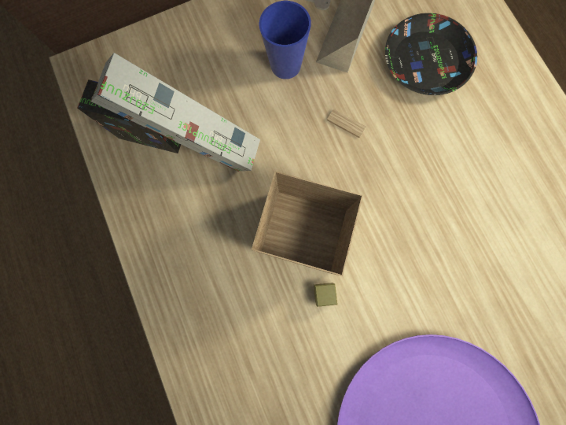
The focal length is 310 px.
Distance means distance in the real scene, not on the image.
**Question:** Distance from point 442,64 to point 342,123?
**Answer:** approx. 20 centimetres

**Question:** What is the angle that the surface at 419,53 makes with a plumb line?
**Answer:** approx. 90°

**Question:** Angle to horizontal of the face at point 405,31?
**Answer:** approx. 42°

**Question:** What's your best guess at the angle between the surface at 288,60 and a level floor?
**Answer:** approx. 83°

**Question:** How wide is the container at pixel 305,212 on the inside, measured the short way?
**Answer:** approx. 10 centimetres

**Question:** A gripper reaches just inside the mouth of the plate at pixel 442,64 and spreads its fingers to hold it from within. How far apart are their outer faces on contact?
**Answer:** approx. 14 centimetres

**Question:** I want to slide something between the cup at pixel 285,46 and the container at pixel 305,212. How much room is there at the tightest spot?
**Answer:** approx. 18 centimetres

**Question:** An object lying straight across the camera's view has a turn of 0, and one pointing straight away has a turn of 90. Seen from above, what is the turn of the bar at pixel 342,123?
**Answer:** approx. 31°

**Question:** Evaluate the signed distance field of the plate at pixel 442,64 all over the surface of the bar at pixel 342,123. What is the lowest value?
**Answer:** approx. 9 centimetres

